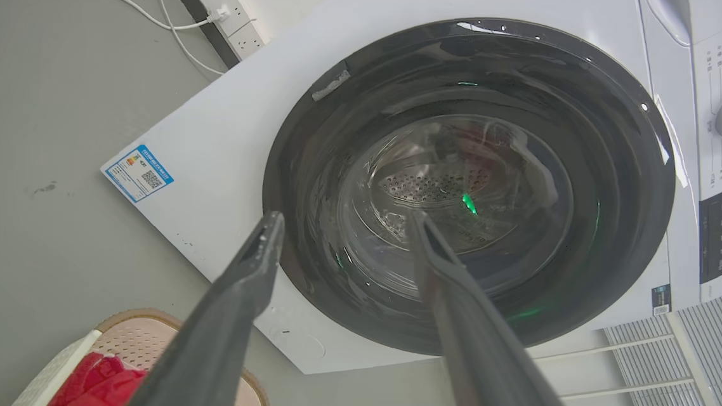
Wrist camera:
Out of the surface at 679,283 and the surface at 301,148, which is closer in?

The surface at 301,148.

What is the depth value of the surface at 527,217? (Unit: cm) Round it.

46 cm.

How much distance lies between the surface at 656,229 and the surface at 527,217, point to point? (Unit: cm) Round it.

14 cm.

Determine the distance from the surface at 53,77 to the surface at 301,148. (Unit: cm) Round it.

53 cm.

Tell me how far into the scene the surface at 656,229 sits, measured from the camera. (Unit: cm) Round it.

37 cm.

Find the distance between the surface at 679,283 and the surface at 541,115. (Unit: cm) Round it.

38 cm.

